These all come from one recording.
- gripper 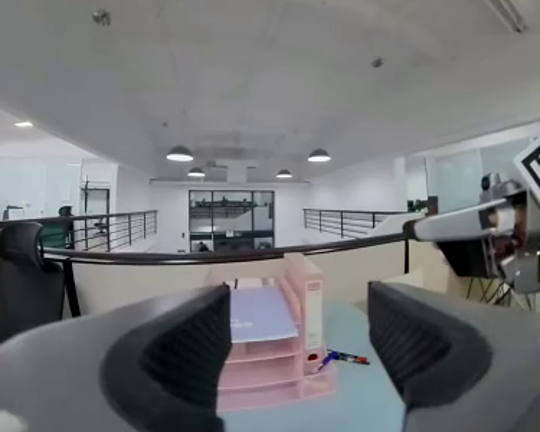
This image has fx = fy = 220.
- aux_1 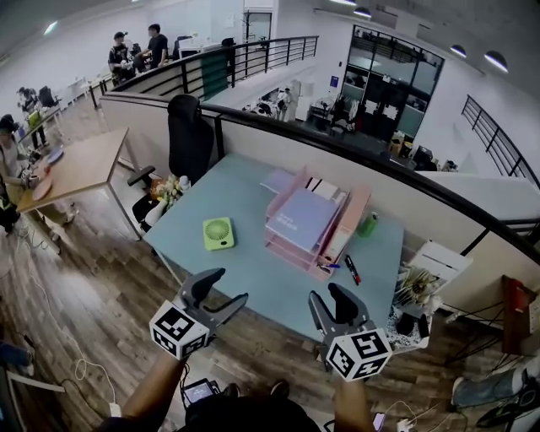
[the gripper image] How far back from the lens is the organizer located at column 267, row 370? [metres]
0.48

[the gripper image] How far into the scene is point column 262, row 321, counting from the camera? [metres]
0.46

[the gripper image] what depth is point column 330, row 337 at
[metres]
0.73

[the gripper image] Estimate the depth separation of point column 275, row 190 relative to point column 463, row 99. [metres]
5.24

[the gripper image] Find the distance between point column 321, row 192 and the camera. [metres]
6.82

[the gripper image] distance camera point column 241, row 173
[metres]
6.84

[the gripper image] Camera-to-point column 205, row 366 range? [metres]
0.08

